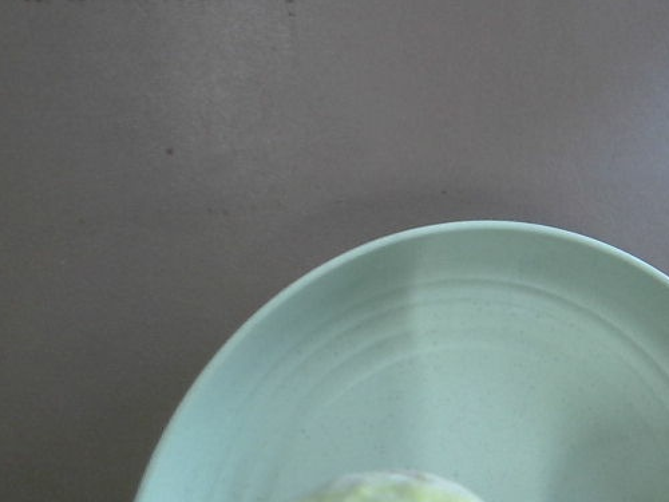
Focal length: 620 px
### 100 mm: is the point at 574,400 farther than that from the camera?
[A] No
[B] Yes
[B] Yes

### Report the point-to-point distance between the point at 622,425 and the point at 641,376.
18 mm

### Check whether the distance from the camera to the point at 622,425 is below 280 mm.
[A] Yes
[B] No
[A] Yes

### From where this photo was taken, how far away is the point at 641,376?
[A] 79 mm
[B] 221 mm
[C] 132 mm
[B] 221 mm

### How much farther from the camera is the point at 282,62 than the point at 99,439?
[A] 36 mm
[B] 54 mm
[A] 36 mm

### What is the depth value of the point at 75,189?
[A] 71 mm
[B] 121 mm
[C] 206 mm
[C] 206 mm

